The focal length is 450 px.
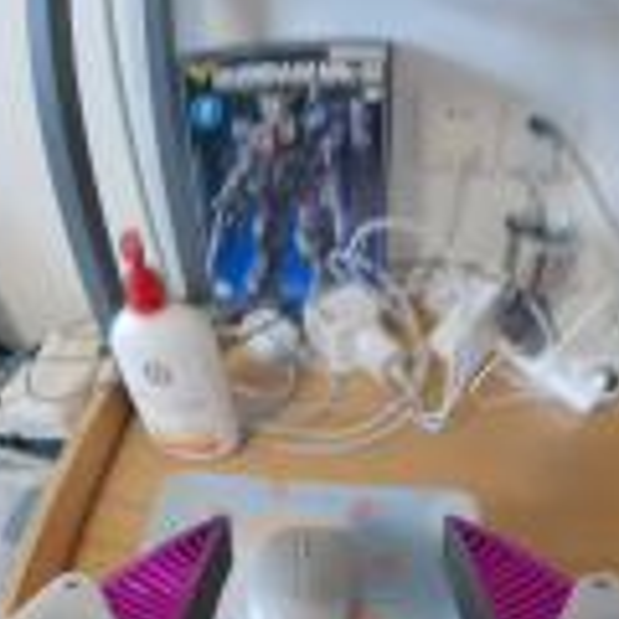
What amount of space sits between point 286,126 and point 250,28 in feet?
0.443

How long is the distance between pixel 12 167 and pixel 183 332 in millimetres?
475

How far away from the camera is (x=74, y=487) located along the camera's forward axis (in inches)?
12.53

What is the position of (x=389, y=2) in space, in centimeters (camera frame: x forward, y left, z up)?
(36.3, -7.3, 30.6)

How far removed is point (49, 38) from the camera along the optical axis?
21.2cm

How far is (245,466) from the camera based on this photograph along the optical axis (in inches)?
14.18

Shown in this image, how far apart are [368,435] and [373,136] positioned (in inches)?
10.36

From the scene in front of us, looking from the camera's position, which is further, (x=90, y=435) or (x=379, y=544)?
(x=90, y=435)

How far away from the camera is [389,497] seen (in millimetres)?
328

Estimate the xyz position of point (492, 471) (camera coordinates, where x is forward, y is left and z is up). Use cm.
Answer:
(33.7, -15.3, -13.4)

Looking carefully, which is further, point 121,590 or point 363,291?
point 363,291

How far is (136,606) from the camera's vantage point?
0.088 meters

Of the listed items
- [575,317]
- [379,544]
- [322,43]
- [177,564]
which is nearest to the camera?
[177,564]

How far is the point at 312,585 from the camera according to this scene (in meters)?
0.242

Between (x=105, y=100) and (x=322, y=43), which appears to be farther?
(x=105, y=100)

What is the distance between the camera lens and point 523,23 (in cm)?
34.7

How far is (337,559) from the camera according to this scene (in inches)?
10.26

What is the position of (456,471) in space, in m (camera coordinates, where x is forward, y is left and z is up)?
(0.341, -0.121, -0.133)

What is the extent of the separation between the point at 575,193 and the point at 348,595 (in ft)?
1.520

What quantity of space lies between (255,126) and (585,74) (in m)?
0.347

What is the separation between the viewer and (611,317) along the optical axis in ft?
1.500

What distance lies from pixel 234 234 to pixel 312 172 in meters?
0.106

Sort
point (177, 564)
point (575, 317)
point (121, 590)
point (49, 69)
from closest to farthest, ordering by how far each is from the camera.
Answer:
point (121, 590)
point (177, 564)
point (49, 69)
point (575, 317)
